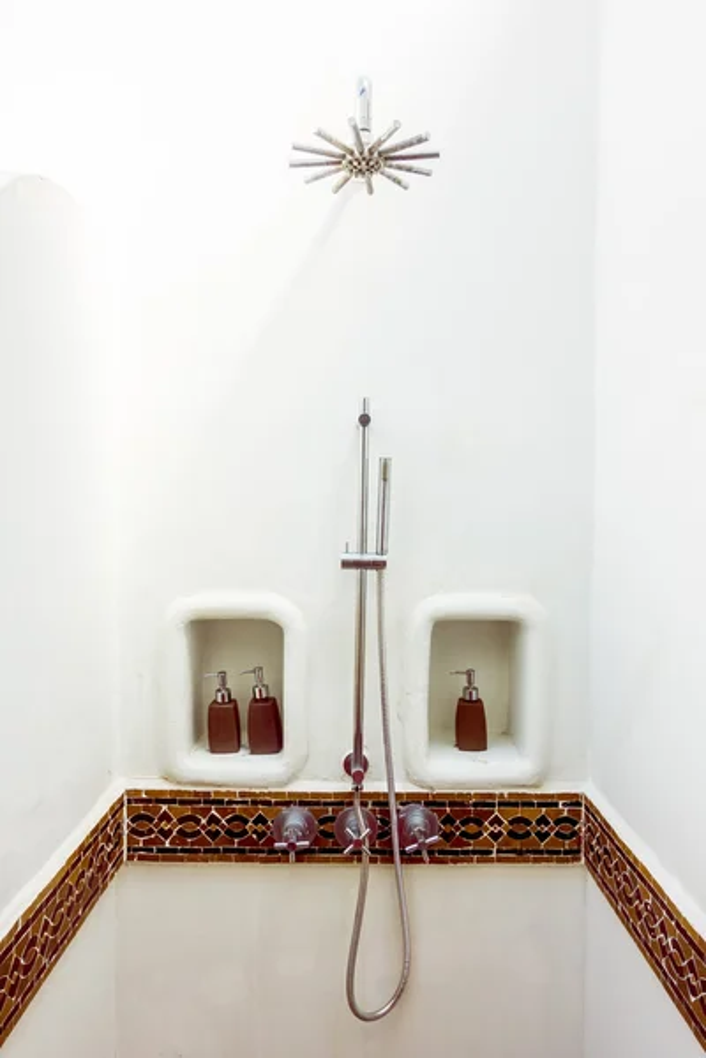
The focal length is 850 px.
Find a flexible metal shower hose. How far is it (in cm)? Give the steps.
Pixel: (396, 849)
Endpoints: (378, 1018), (382, 570)
Apparent size = √((382 − 378)² + (1018 − 570)²) = 448 px
Real size ≈ 87.7 cm
Depth = focal length × real size / apparent size = 850 × 87.7 / 448 = 166.4 cm
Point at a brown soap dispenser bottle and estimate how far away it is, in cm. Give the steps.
Pixel: (263, 716)
Endpoints: (256, 665), (267, 752)
Apparent size = √((267 − 256)² + (752 − 665)²) = 88 px
Real size ≈ 18.1 cm
Depth = focal length × real size / apparent size = 850 × 18.1 / 88 = 174.8 cm
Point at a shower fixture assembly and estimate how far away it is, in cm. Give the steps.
Pixel: (355, 764)
Endpoints: (366, 399), (376, 1018)
Apparent size = √((376 − 366)² + (1018 − 399)²) = 619 px
Real size ≈ 122.0 cm
Depth = focal length × real size / apparent size = 850 × 122.0 / 619 = 167.5 cm
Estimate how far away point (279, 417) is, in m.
1.753
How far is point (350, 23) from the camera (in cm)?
172.5
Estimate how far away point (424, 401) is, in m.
1.753
